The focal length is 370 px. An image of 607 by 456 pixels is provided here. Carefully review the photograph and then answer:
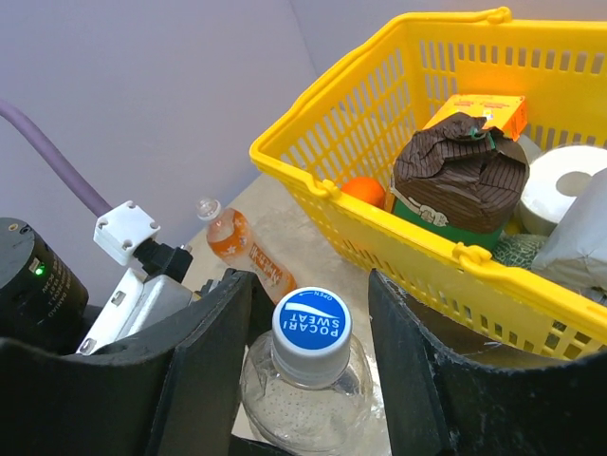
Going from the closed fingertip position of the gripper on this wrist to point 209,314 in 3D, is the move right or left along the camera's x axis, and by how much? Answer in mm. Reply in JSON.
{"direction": "left", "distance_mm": 25}

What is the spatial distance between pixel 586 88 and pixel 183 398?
1.681 feet

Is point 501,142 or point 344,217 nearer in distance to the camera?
point 501,142

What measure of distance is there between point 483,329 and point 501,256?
3.18 inches

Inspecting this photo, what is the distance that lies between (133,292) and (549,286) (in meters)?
0.232

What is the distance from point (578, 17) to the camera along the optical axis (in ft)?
1.349

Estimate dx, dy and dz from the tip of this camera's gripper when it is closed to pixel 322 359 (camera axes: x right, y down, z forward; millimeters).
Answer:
(6, 26, -20)

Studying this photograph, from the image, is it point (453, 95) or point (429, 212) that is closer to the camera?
point (429, 212)

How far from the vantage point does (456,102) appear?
518 mm

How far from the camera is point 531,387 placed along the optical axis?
43 millimetres

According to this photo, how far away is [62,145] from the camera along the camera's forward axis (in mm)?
588

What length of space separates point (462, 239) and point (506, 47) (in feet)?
0.892

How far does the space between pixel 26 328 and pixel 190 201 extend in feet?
2.055

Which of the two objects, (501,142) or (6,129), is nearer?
(501,142)

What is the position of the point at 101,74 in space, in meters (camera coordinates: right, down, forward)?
(-0.331, -0.252, 0.584)

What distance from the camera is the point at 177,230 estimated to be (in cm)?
78.2

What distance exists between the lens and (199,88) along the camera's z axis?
2.277 ft

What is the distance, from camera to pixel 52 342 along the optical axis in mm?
183

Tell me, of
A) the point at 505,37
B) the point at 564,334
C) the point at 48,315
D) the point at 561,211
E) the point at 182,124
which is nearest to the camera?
the point at 48,315

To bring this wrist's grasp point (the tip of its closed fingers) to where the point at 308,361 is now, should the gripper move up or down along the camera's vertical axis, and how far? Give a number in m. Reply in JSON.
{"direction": "down", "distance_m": 0.026}

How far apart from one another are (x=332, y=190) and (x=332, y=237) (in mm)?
189

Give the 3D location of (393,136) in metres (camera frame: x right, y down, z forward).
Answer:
(0.130, -0.154, 0.590)

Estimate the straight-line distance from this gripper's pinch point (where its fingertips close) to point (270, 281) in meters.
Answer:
0.397

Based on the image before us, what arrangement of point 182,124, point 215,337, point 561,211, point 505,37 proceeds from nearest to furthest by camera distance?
1. point 215,337
2. point 561,211
3. point 505,37
4. point 182,124

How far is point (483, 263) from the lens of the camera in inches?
10.15

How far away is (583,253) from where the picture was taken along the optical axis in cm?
27.1

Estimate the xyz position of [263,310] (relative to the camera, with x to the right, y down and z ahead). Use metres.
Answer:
(-0.028, 0.044, 0.217)
